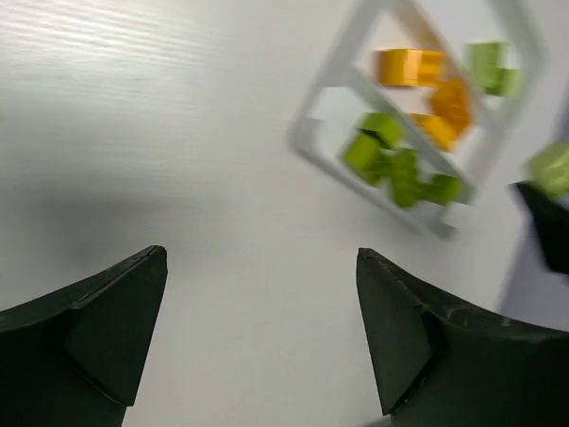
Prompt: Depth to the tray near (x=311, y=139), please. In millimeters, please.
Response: 355 millimeters.

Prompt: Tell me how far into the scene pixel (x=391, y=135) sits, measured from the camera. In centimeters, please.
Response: 36.3 centimeters.

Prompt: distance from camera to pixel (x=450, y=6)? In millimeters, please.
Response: 403 millimeters.

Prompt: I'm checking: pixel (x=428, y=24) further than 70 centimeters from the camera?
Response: No.

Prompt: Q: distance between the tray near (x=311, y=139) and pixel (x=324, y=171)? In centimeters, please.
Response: 3.7 centimeters.

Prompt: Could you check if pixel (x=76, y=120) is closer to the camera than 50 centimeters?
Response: Yes.

